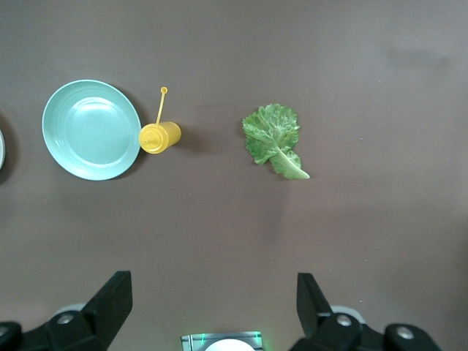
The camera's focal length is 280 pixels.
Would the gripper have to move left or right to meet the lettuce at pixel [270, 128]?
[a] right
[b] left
[a]
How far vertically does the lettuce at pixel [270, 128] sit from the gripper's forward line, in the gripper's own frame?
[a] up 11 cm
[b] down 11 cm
[a]
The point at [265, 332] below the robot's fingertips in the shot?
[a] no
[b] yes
[b]
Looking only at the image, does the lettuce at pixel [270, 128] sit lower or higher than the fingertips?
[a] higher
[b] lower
[a]
